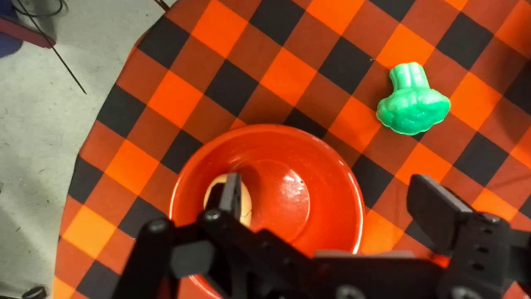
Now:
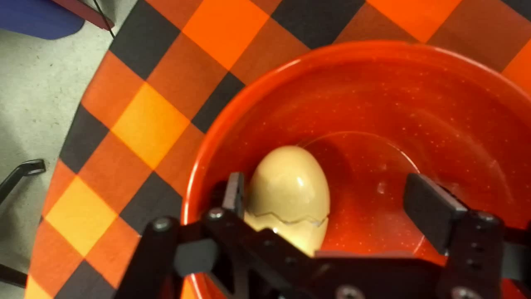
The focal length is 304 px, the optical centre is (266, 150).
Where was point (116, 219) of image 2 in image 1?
[116, 230]
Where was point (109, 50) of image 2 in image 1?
[97, 119]
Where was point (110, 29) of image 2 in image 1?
[52, 46]
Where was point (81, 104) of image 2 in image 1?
[79, 156]
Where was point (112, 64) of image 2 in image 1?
[100, 128]
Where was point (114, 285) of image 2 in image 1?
[119, 273]
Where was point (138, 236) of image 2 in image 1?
[134, 239]
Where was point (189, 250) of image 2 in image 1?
on the gripper
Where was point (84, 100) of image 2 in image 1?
[82, 153]
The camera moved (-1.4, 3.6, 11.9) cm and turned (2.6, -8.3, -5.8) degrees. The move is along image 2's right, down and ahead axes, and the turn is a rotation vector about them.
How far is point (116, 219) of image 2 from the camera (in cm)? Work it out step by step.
Same point in image 1: (116, 230)
Lens distortion: small
Without the rotation = (116, 230) rotated by (-2.6, 8.3, 5.8) degrees = (159, 227)
Parallax in x = 159 - 116 = 43 px
Pixels from centre = 159 - 266 = -107 px
Depth = (focal length * move right - pixels from centre * move ahead) / parallax = (304 * (-1.4) - (-107) * 11.9) / 43 = (-425.6 - (-1273.3)) / 43 = 847.7 / 43 = 19.7 cm
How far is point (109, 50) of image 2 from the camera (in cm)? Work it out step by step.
Same point in image 1: (97, 119)
Lens distortion: small
Without the rotation = (97, 119) rotated by (-2.6, 8.3, 5.8) degrees = (154, 121)
Parallax in y = 121 - 50 = 71 px
Pixels from centre = 121 - 150 = -29 px
Depth = (focal length * move down - pixels from centre * move ahead) / parallax = (304 * 3.6 - (-29) * 11.9) / 71 = (1094.4 - (-345.1)) / 71 = 1439.5 / 71 = 20.3 cm
